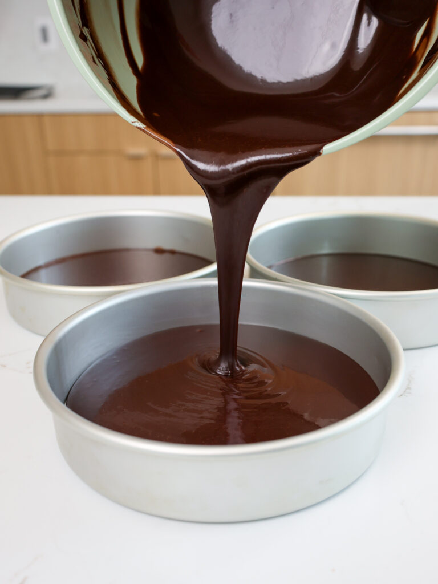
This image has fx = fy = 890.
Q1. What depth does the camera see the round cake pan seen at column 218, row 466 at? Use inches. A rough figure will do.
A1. 19 in.

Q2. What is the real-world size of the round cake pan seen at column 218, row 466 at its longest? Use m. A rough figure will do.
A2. 0.20 m.

